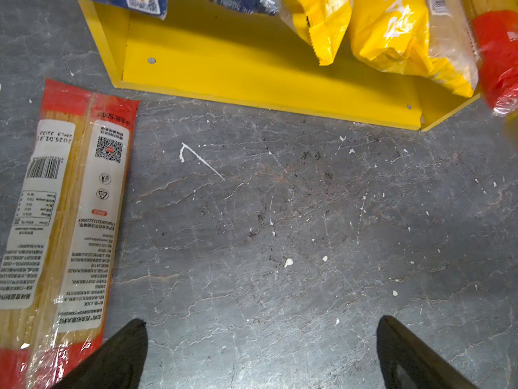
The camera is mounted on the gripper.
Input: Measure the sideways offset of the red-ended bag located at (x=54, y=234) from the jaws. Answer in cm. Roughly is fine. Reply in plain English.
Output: 19 centimetres to the left or so.
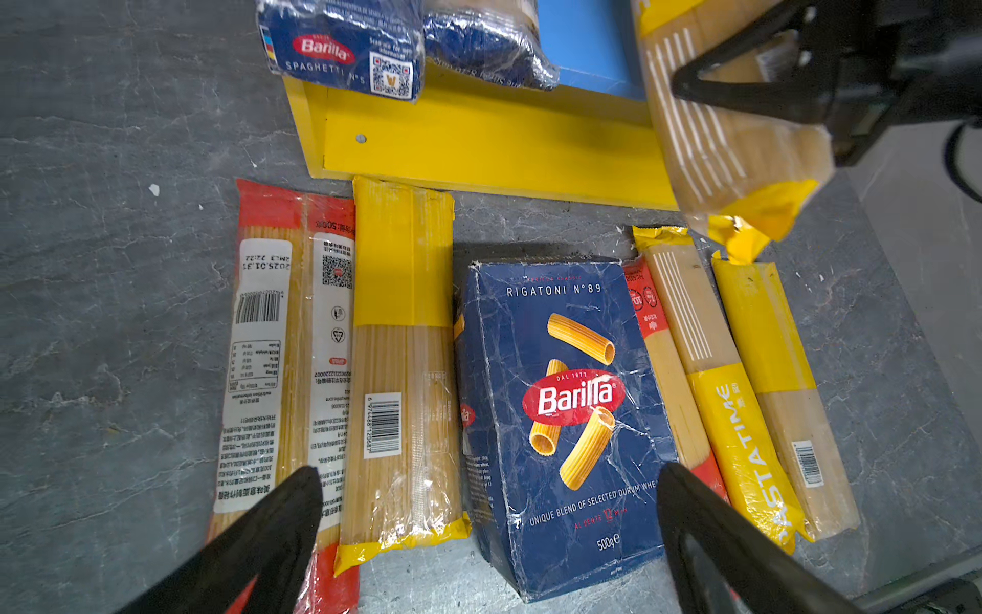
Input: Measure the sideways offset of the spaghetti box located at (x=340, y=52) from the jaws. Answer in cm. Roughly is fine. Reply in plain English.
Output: 7 centimetres to the left or so.
